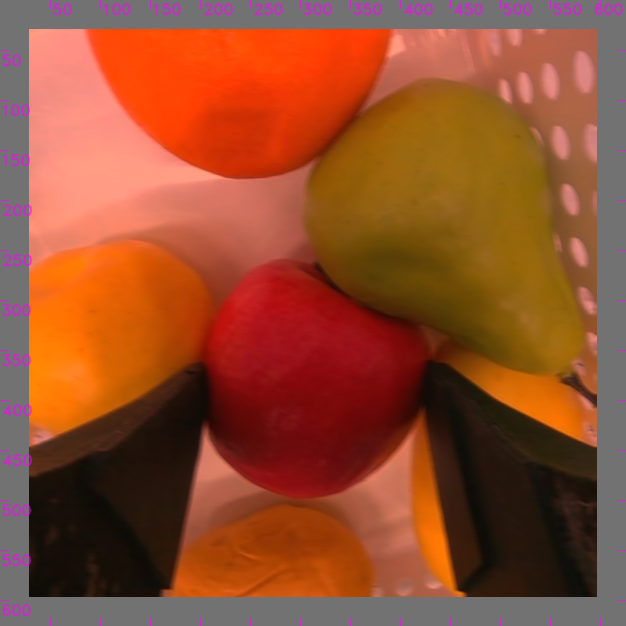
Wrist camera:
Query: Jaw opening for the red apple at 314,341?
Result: ~6.5 cm.
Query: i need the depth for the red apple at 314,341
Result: ~12.3 cm.
